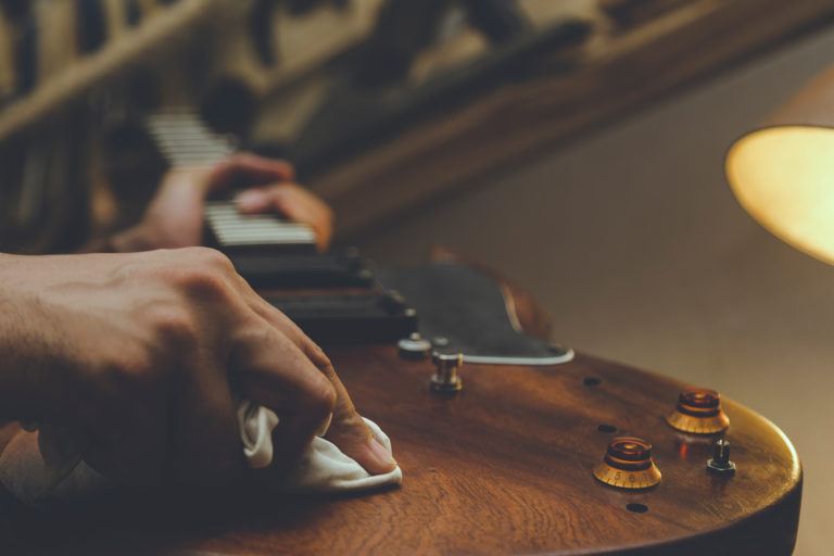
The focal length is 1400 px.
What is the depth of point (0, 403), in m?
0.514
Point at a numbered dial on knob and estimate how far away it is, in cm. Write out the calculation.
Location: (628, 465)
Opposite edges: (594, 467), (659, 469)
Size in pixels = √((659 − 594)² + (469 − 467)²) = 65 px
Actual size ≈ 2.6 cm
Depth = focal length × actual size ÷ size in pixels = 1400 × 2.6 ÷ 65 = 56.0 cm
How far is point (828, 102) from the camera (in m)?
0.611
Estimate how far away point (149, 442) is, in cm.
51.4
